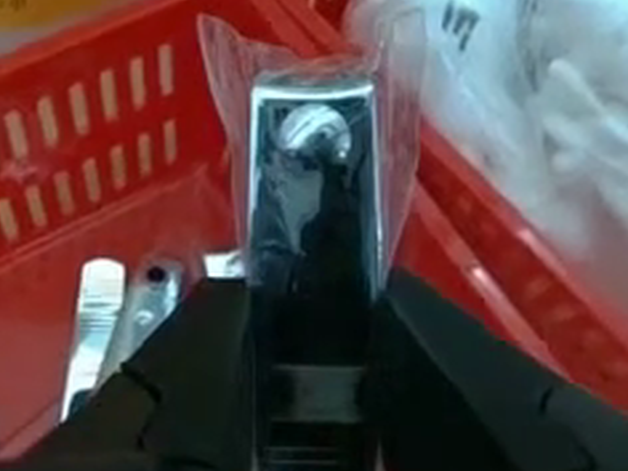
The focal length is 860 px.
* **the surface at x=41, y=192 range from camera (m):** 0.189
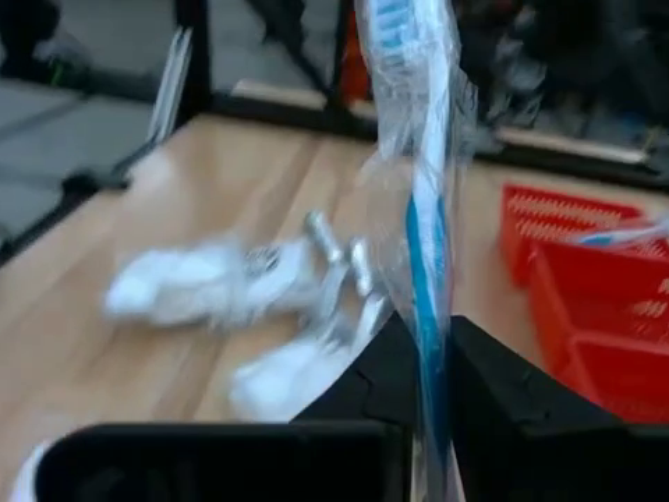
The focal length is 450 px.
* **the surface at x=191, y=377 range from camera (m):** 0.296
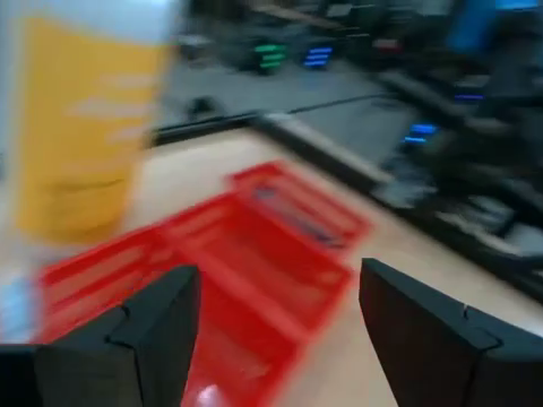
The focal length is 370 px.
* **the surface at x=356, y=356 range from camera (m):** 0.344
